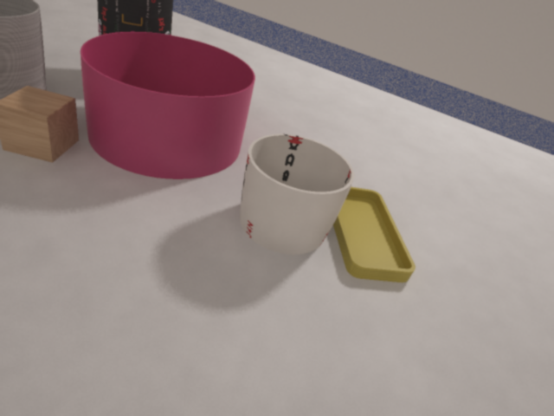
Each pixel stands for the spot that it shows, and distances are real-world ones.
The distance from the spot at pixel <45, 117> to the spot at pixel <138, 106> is 6.2 cm.
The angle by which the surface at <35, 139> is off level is 90°.
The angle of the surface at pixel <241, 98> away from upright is 1°.
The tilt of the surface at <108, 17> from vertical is 0°.
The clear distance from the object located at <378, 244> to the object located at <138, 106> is 8.2 cm.
